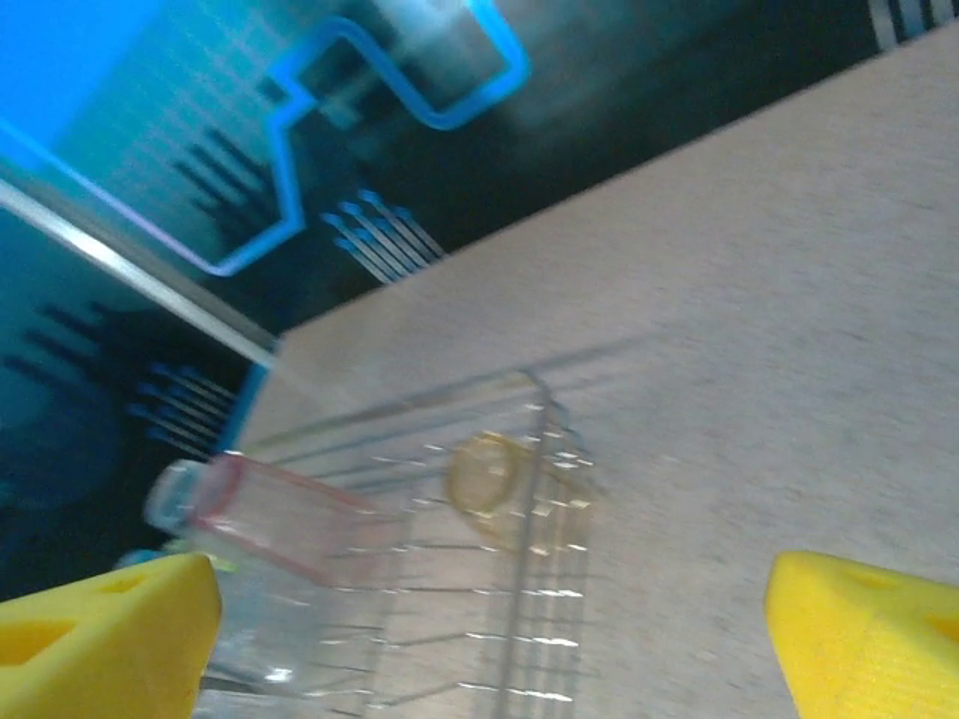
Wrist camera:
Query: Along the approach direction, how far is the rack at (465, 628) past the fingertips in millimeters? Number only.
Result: 237
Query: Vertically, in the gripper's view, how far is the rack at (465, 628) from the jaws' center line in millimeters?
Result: down by 298
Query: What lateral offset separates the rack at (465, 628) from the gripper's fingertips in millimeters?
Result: left by 15
